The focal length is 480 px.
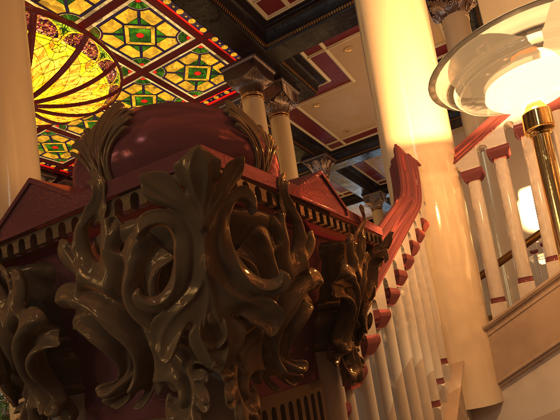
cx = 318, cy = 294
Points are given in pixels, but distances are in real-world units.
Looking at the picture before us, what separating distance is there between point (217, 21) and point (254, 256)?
23.7 feet

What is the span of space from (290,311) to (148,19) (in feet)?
25.1

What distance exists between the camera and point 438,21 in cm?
674

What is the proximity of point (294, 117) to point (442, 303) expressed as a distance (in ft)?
29.5

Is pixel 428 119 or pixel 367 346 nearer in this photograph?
pixel 367 346

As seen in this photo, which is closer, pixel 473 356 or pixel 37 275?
pixel 37 275

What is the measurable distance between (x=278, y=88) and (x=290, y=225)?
325 inches

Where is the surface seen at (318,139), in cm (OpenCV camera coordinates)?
(-3, -374, 1144)

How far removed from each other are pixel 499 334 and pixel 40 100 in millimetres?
7728

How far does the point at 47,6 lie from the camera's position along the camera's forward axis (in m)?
6.15

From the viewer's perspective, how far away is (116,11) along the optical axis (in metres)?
6.42

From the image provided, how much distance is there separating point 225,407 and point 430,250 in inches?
71.0

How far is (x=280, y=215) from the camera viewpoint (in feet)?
1.65

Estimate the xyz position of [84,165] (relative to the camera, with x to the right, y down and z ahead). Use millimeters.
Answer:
(-293, -161, 594)

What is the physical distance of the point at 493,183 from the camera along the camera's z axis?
613 cm

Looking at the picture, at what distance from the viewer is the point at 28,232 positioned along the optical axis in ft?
1.64

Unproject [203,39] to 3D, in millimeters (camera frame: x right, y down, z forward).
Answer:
(-1782, -3857, 7190)

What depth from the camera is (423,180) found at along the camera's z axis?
2191mm

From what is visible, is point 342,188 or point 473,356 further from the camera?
point 342,188

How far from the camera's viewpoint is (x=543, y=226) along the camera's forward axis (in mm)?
2087

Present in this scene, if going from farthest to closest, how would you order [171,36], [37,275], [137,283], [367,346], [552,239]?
[171,36] > [552,239] > [367,346] > [37,275] > [137,283]

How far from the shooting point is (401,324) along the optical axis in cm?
157

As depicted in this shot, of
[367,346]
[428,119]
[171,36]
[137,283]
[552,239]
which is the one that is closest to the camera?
[137,283]
